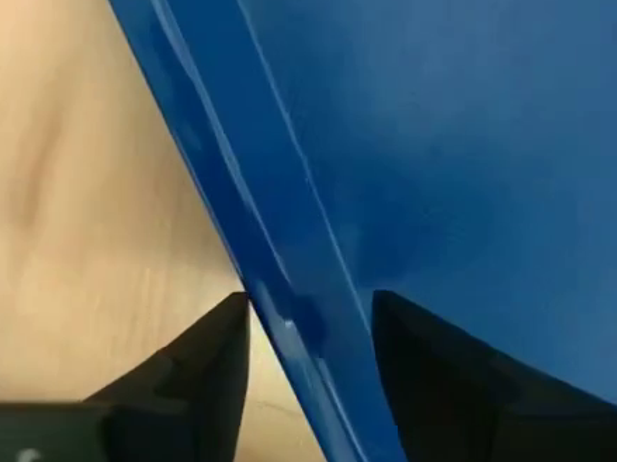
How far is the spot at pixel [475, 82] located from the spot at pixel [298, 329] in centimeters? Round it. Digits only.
7

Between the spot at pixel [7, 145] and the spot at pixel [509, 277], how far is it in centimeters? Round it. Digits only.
13

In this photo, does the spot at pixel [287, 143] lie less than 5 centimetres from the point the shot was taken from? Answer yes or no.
no

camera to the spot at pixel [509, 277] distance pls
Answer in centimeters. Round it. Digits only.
12

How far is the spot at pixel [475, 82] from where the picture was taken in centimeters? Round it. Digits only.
11

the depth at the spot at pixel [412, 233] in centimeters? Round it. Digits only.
12

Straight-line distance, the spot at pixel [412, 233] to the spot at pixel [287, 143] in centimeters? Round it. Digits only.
4

